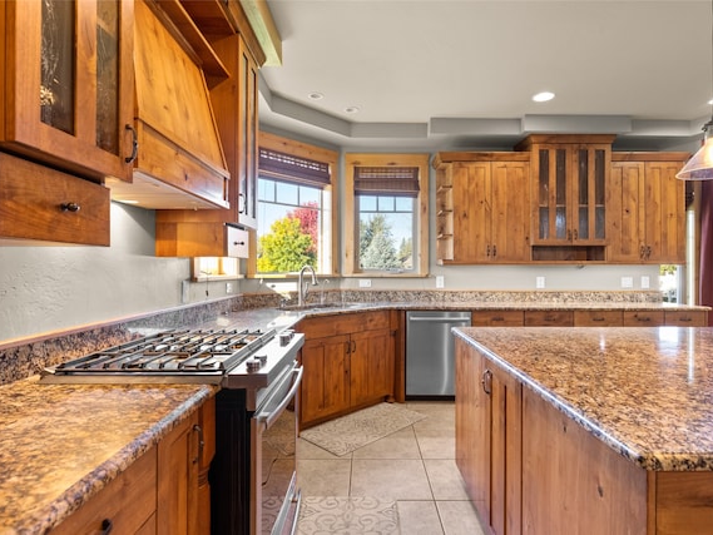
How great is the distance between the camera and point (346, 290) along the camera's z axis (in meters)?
4.11

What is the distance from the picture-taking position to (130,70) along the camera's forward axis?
1160 mm

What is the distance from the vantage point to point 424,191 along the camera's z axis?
4.26 metres

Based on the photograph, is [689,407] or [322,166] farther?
[322,166]

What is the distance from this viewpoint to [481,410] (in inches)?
70.9

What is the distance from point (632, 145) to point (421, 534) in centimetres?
436

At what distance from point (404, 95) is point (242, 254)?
79.6 inches

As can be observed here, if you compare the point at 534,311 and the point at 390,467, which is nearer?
the point at 390,467

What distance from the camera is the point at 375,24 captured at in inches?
93.6

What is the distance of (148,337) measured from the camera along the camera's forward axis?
1850 mm

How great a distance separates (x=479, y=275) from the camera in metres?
4.25

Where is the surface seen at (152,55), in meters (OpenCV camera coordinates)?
(-0.72, -0.75, 1.43)

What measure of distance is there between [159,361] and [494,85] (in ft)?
10.1

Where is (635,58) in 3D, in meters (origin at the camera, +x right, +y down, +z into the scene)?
(1.95, -1.46, 2.74)

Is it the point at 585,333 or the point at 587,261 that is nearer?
the point at 585,333

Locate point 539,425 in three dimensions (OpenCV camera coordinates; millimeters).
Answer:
(581, 501, 1251)

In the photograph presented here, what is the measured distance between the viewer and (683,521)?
2.48ft

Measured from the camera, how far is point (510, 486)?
58.7 inches

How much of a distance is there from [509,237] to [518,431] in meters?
2.78

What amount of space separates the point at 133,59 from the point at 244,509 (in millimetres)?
1448

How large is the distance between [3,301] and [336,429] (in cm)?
239

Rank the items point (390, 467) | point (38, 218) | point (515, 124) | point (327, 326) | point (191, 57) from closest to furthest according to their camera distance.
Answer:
point (38, 218), point (191, 57), point (390, 467), point (327, 326), point (515, 124)

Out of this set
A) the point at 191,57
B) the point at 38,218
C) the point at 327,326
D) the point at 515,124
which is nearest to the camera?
the point at 38,218
